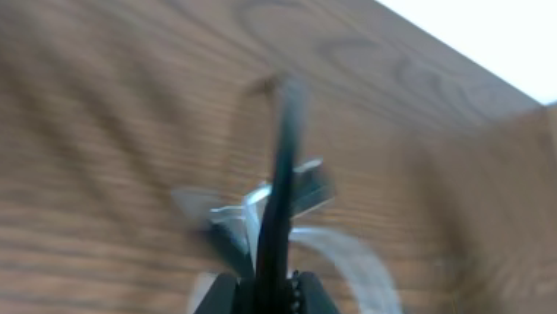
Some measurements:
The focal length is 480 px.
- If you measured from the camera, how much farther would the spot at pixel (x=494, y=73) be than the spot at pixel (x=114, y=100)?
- The spot at pixel (x=494, y=73) is 20.0 inches farther back.
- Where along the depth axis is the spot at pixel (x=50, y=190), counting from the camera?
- Around 9.8 inches.
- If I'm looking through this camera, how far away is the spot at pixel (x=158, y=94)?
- It's about 12.4 inches away.
